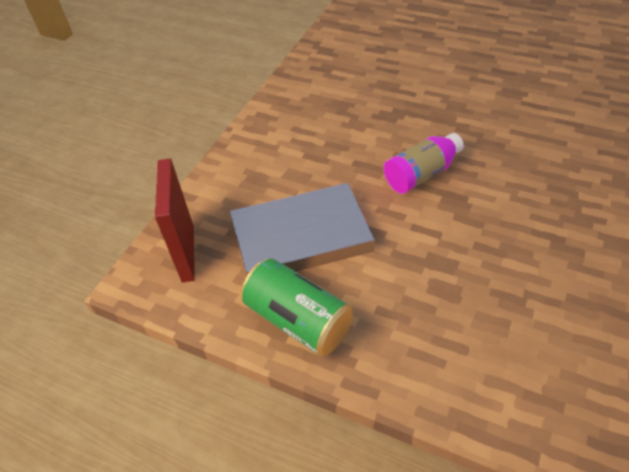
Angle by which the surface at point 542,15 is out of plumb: 90 degrees
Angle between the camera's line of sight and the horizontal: 50 degrees
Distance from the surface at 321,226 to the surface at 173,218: 19.6 cm
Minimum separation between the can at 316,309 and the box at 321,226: 0.5 cm
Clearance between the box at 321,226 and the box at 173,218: 5.5 cm
